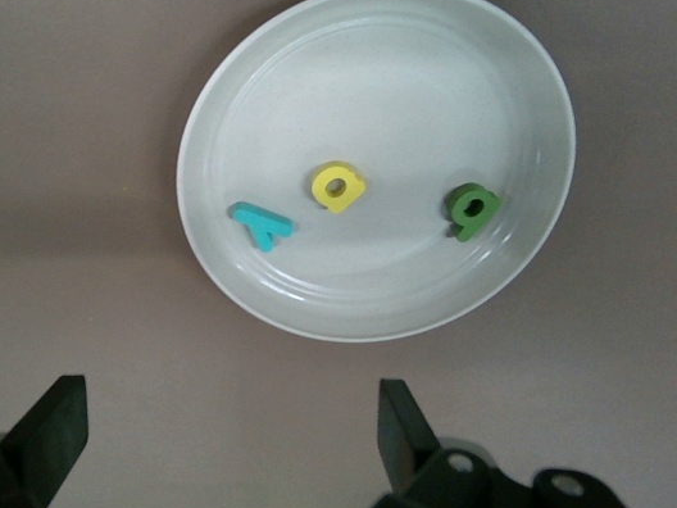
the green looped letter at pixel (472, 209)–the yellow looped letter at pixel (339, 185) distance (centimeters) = 7.7
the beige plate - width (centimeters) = 19.6
